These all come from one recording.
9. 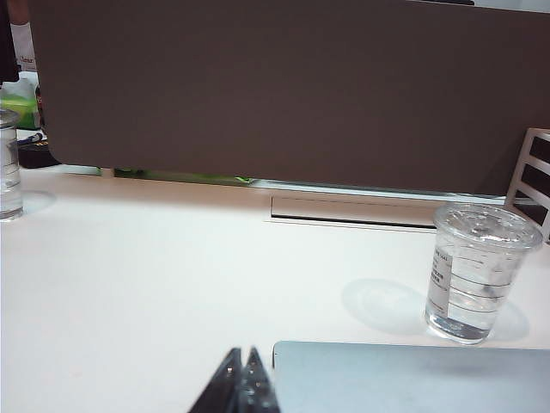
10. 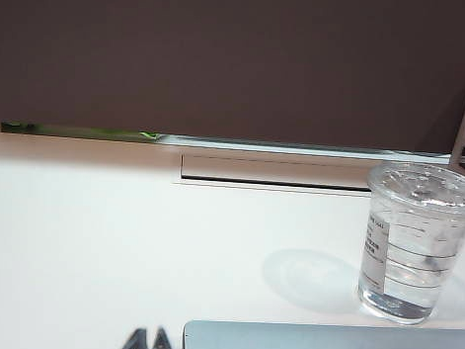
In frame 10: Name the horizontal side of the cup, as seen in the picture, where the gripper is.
Left.
